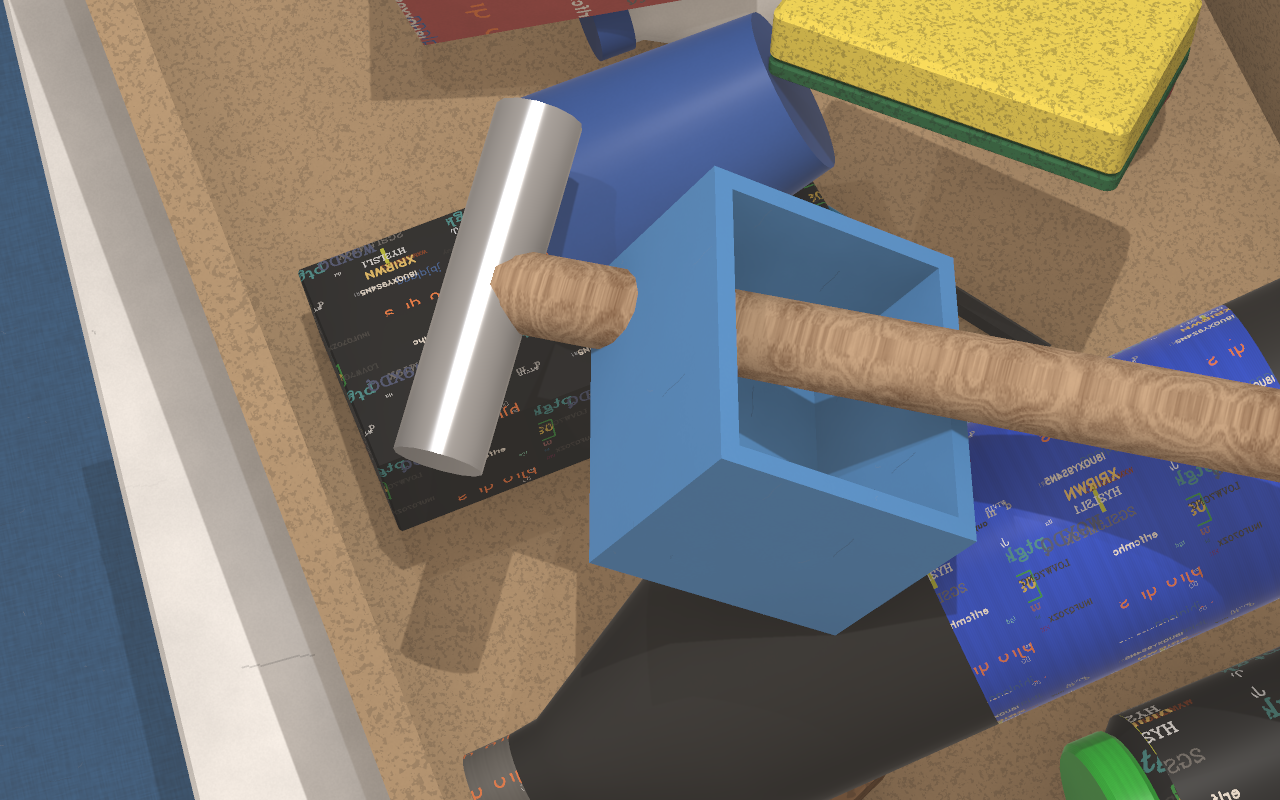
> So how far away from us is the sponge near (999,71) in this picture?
Roughly 76.2 cm.
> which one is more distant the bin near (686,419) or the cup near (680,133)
The cup is further.
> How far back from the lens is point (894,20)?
About 77.7 cm from the camera.
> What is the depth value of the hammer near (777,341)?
That's 71.7 cm.
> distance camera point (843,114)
Point (843,114) sits about 95.1 cm away.
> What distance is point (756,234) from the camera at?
It's roughly 73.1 cm from the lens.
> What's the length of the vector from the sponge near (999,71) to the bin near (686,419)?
Somewhere around 16.0 cm.
